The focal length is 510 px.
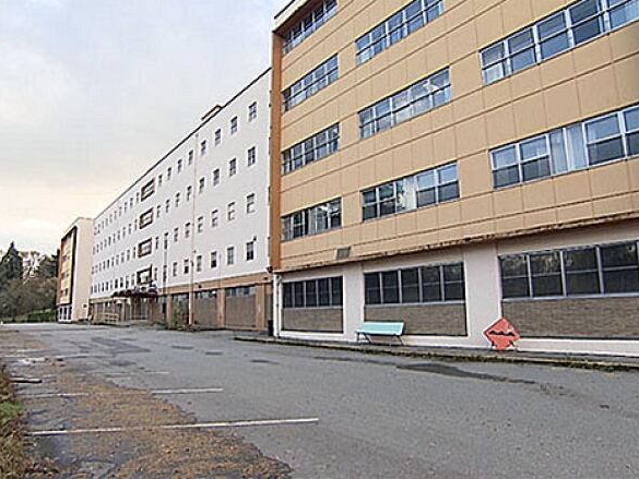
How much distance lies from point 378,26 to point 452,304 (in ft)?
39.5

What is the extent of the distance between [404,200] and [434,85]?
4.22 meters

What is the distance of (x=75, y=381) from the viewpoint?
12.0m

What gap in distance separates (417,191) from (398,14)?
7463mm

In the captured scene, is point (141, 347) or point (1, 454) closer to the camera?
point (1, 454)

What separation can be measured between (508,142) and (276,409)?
443 inches

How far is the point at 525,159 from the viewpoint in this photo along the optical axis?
14723mm

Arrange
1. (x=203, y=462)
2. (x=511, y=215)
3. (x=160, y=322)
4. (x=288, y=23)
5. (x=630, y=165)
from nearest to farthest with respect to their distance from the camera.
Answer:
1. (x=203, y=462)
2. (x=630, y=165)
3. (x=511, y=215)
4. (x=288, y=23)
5. (x=160, y=322)

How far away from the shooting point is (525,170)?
14693mm

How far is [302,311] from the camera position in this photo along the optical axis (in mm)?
24047

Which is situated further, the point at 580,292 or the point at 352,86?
the point at 352,86

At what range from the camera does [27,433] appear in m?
6.90

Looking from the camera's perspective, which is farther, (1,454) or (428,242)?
(428,242)

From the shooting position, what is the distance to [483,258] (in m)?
15.7

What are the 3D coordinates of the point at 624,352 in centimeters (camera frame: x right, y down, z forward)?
(745, 278, 1208)

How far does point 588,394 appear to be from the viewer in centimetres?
824

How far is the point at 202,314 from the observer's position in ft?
124

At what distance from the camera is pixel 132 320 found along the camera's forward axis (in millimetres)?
53562

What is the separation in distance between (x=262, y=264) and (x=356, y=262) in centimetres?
1100

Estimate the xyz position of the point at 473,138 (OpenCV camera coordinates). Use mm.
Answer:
(5002, -3297, 16354)

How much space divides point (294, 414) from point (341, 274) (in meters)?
14.5

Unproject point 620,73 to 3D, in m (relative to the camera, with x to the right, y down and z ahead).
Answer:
(7.78, -4.29, 12.76)

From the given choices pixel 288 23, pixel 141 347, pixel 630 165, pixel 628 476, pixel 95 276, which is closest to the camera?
pixel 628 476
